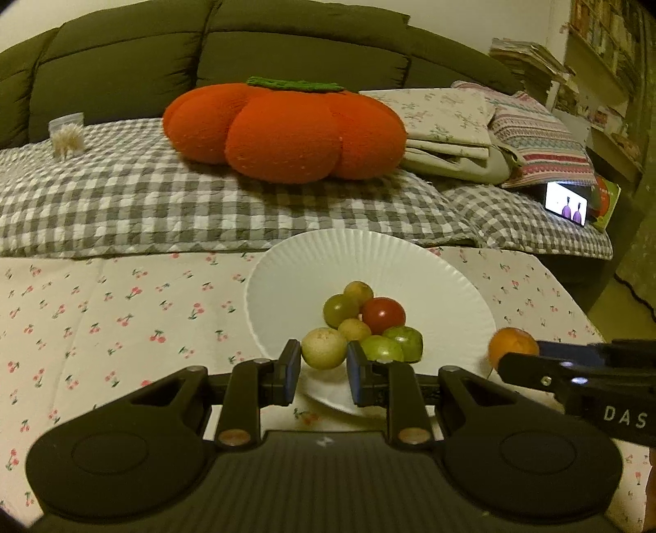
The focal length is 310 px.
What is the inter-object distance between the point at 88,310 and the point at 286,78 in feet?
2.367

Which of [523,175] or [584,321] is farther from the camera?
[523,175]

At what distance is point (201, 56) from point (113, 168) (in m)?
0.561

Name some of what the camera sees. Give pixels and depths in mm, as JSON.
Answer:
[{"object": "white ribbed plate", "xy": [431, 278], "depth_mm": 296}, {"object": "checked blanket", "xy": [164, 196], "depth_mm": 303}, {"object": "orange pumpkin cushion", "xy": [282, 131], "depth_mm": 294}, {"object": "pale yellow-green fruit", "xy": [323, 347], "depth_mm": 151}, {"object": "lit phone", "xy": [566, 203], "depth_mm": 528}]

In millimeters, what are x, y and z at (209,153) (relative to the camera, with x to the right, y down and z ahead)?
(-131, -139, 314)

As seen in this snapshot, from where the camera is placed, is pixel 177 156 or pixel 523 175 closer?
pixel 177 156

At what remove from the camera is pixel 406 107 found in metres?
0.582

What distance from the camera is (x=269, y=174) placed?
313 millimetres

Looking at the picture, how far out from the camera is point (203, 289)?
0.886 feet

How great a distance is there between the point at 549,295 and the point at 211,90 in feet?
1.770

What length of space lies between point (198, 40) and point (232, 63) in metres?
0.134

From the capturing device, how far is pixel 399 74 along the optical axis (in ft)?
2.355

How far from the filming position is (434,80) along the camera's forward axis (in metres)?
0.754

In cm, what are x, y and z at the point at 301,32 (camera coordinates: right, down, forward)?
(-6.1, -65.8, 63.4)

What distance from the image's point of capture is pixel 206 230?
1.005ft

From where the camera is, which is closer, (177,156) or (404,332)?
(404,332)

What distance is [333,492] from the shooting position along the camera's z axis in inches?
1.72

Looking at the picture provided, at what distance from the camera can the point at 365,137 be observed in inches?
13.13
